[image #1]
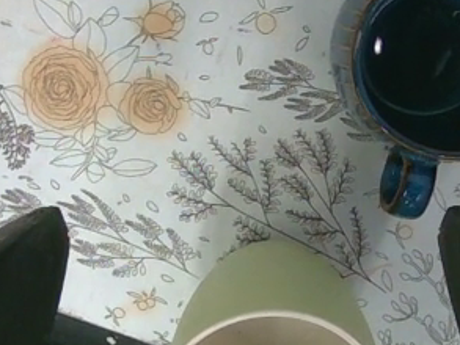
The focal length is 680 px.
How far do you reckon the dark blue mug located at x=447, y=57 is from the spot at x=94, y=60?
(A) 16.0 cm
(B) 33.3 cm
(A) 16.0 cm
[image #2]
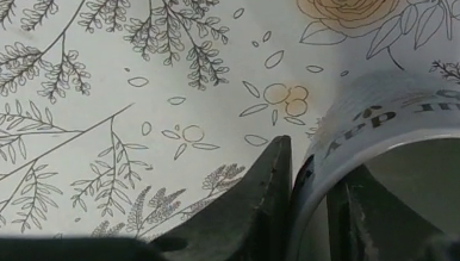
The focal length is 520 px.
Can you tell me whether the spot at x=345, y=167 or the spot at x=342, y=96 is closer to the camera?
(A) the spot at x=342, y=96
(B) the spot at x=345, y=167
(B) the spot at x=345, y=167
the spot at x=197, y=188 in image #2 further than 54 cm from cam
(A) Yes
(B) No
(B) No
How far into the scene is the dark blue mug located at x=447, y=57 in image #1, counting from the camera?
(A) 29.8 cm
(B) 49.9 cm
(A) 29.8 cm
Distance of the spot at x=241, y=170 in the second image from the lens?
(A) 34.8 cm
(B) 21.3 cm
(B) 21.3 cm
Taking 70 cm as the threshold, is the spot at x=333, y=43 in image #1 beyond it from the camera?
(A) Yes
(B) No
(B) No
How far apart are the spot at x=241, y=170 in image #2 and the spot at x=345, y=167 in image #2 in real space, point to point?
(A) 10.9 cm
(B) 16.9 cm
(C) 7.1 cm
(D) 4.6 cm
(A) 10.9 cm
